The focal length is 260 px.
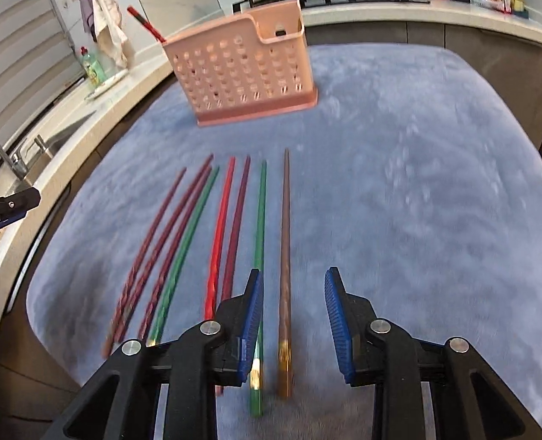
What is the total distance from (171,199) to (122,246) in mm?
82

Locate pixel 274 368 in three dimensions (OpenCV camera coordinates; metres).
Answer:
(0.001, 0.099, 0.158)

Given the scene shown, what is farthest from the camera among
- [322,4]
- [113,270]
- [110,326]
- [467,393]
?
[322,4]

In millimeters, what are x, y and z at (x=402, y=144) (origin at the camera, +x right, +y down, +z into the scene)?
(136, -78, 244)

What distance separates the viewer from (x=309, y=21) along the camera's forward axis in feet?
1.944

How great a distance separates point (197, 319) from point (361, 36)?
79.3cm

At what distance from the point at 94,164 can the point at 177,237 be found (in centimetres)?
40.5

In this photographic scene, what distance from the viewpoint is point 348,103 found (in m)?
0.316

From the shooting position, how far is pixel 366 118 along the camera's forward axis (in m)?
0.285

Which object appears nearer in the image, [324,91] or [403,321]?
[403,321]

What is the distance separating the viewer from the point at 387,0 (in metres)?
0.558

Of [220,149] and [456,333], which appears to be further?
[220,149]

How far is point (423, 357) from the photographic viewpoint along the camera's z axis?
0.064 metres

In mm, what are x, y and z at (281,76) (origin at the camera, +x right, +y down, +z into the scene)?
(10, -181, 299)

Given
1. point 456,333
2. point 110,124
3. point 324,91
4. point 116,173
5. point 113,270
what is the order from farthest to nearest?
point 110,124 → point 116,173 → point 324,91 → point 113,270 → point 456,333

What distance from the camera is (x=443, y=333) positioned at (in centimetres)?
13.6

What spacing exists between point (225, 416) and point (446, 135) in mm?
335

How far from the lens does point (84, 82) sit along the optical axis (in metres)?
0.845

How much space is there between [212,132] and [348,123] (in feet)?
0.619

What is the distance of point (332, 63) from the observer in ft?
1.362

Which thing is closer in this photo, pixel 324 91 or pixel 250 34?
pixel 250 34

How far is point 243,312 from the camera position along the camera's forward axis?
0.089 m

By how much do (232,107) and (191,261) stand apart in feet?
0.741
